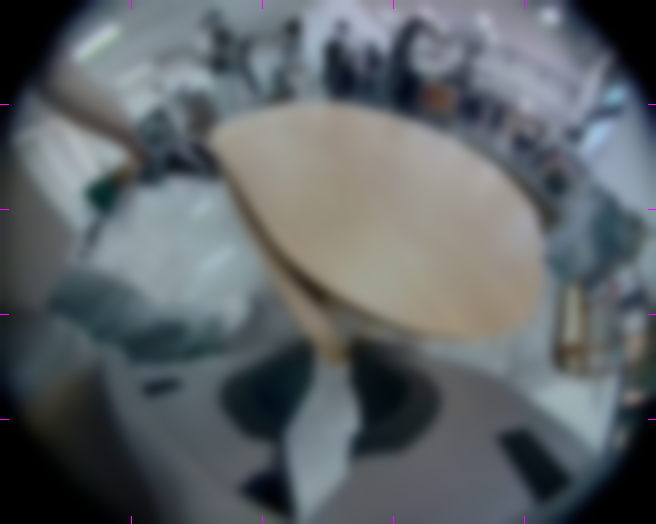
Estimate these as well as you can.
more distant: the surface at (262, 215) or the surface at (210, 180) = surface at (210, 180)
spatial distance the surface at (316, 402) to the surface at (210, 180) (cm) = 63
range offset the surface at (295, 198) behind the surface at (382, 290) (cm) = 4
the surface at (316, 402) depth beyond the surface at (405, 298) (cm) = 29
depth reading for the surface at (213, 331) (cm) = 35
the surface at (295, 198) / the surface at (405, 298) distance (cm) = 11
